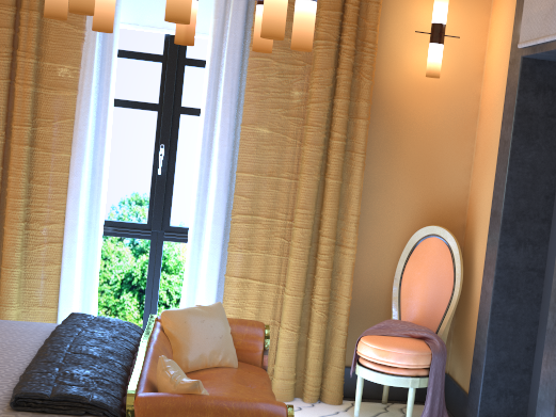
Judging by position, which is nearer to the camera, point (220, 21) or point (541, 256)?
point (541, 256)

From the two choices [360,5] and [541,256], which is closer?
[541,256]

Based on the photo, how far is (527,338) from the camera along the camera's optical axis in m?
5.15

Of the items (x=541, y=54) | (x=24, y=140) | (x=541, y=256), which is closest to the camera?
(x=541, y=54)

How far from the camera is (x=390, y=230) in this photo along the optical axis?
231 inches

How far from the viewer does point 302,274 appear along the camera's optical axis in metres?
5.62

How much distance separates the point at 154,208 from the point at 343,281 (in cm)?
127

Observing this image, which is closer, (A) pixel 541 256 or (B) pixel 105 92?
(A) pixel 541 256

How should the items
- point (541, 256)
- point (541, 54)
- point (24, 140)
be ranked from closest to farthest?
point (541, 54), point (541, 256), point (24, 140)

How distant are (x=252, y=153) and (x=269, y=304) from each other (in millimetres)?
914

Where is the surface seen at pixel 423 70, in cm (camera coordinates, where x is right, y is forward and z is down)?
(90, 579, -85)

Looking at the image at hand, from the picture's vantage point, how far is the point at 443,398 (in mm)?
5397

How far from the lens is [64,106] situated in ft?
18.1

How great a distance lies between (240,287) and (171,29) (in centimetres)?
163

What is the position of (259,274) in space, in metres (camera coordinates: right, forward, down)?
(-0.11, 5.69, 0.40)

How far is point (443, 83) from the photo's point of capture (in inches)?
229

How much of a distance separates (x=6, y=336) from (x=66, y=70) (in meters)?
1.73

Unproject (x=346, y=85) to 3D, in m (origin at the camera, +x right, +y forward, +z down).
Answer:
(0.40, 5.54, -0.72)

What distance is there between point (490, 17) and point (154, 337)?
2.92 m

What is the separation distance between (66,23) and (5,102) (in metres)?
0.55

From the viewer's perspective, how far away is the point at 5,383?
146 inches

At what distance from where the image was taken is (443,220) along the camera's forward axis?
5.89m

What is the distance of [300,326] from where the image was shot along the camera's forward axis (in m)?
5.68
